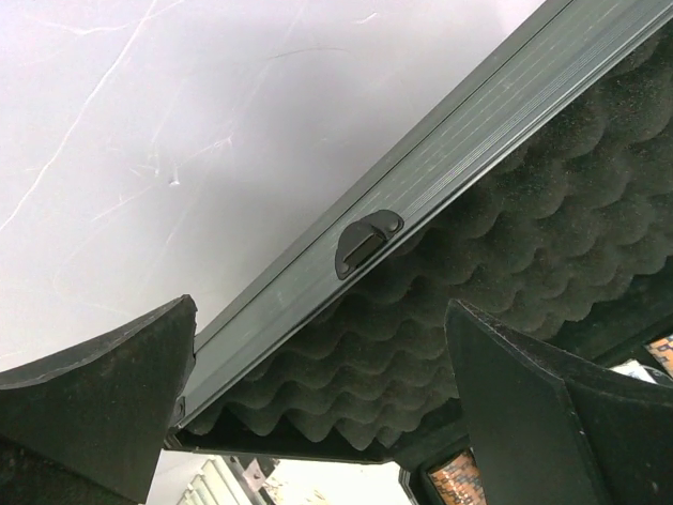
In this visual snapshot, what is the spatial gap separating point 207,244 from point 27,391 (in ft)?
0.675

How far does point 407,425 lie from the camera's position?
322 millimetres

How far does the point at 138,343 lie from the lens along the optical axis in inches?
4.24

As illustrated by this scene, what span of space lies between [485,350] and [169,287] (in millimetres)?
220

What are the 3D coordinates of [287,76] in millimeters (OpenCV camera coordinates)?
(-27, -97, 230)

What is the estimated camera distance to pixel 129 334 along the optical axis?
106mm

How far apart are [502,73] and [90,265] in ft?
0.716

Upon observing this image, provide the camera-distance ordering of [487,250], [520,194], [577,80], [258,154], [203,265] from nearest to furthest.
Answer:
[577,80], [520,194], [487,250], [258,154], [203,265]

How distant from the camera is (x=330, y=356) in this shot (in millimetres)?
233

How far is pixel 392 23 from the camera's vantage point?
10.08 inches

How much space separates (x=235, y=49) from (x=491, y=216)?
5.63 inches

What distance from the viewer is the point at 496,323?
11.6 cm

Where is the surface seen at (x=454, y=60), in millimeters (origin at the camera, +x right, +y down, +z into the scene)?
(90, -148, 321)

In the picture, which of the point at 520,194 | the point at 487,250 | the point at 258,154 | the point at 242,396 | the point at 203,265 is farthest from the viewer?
the point at 203,265

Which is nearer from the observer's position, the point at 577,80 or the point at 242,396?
the point at 577,80

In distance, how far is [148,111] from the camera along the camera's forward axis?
0.630 ft

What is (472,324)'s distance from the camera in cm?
12.1

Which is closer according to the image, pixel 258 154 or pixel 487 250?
pixel 487 250

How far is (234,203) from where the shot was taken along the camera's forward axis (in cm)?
26.6

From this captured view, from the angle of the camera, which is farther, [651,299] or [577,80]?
[651,299]

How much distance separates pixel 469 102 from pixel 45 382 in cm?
15.4

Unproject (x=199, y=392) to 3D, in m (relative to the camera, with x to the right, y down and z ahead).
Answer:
(-0.066, 0.068, 0.202)

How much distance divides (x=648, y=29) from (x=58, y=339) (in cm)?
30.6
